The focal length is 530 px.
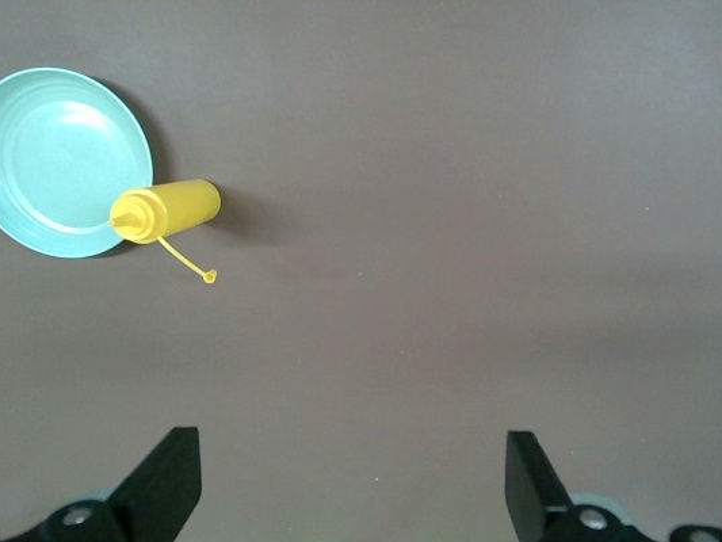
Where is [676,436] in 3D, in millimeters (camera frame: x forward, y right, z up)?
(608, 377, -199)

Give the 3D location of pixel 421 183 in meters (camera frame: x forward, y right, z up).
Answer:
(0.563, 0.066, 0.095)

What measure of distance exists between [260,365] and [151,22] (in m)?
0.393

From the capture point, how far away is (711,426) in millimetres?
602

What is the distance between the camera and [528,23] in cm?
51.6

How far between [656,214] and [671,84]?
137mm

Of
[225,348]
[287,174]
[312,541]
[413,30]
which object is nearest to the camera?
[413,30]

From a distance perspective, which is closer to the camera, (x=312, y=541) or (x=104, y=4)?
(x=104, y=4)

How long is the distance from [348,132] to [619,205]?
0.304 metres

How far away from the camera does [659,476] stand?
623 mm

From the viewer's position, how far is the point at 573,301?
1.902 feet

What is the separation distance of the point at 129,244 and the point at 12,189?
13.7 centimetres

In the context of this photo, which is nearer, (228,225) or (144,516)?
(144,516)

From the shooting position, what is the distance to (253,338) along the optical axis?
24.50 inches

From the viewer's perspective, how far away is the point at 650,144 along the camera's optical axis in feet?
1.749

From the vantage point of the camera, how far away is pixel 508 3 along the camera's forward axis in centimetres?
51.3

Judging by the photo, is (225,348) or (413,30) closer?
(413,30)

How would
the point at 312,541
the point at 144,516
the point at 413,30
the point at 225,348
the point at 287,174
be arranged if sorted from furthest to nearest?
the point at 312,541, the point at 225,348, the point at 287,174, the point at 413,30, the point at 144,516

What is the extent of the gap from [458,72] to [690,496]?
1.898ft

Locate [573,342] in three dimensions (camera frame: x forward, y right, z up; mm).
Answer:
(591, 244, -82)

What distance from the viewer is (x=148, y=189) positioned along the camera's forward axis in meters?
0.454

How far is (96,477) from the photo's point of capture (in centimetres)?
68.4

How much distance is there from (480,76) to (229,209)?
1.003 ft
